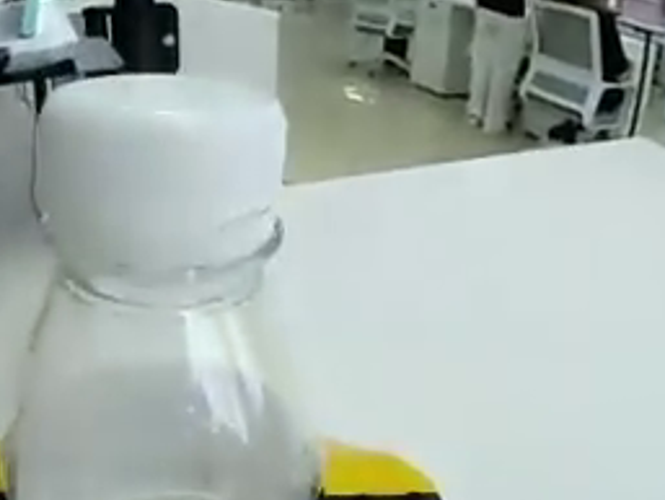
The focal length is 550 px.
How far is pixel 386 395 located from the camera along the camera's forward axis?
0.894 feet

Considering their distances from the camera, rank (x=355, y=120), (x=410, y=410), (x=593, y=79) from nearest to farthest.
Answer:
(x=410, y=410) < (x=593, y=79) < (x=355, y=120)

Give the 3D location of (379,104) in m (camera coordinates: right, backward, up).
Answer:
(0.351, -3.700, 0.979)

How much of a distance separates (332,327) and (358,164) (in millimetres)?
2446

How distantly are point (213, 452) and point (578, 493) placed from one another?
0.744ft

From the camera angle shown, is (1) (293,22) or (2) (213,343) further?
(1) (293,22)

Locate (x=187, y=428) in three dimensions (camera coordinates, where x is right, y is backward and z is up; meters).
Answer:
(-0.017, -0.065, -0.023)

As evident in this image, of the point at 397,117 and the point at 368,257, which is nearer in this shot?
the point at 368,257

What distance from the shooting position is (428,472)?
0.760 feet

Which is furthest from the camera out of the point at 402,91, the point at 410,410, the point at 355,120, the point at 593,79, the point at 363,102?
the point at 402,91

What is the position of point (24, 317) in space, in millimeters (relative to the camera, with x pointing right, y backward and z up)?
(-173, -275, -42)

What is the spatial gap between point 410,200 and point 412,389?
231 millimetres

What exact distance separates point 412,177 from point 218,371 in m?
0.477

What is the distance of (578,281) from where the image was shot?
0.393 metres

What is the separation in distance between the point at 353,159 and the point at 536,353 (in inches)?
98.46

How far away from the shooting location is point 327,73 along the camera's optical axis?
13.989ft

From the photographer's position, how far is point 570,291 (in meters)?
0.377

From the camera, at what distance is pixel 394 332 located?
1.042 feet

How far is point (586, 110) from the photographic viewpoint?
2.467 m

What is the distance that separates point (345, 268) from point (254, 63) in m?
1.599

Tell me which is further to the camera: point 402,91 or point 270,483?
point 402,91

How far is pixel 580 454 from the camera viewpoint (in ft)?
0.808

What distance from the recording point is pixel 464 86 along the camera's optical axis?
3862 millimetres
